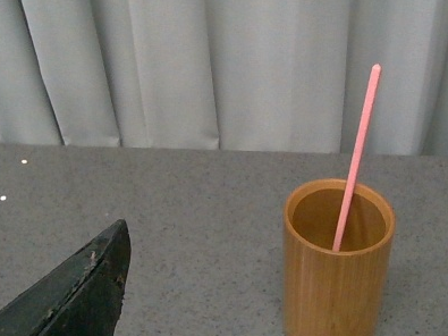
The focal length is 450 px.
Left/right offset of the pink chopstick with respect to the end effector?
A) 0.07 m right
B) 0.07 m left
A
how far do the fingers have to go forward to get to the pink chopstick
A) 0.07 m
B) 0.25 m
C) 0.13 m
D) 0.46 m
B
